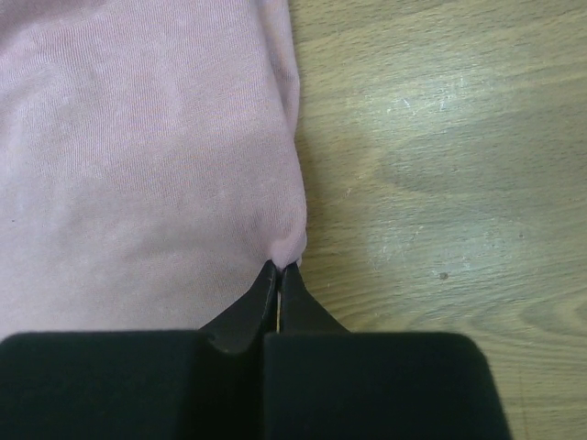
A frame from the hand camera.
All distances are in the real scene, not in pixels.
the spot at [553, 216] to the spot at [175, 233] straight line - 150 millimetres
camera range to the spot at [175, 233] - 146 millimetres
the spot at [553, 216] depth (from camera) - 139 millimetres
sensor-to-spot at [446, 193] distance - 142 millimetres
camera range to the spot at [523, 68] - 130 millimetres
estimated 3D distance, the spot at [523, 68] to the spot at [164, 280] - 162 millimetres
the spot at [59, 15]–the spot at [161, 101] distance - 53 millimetres
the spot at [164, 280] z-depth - 152 millimetres
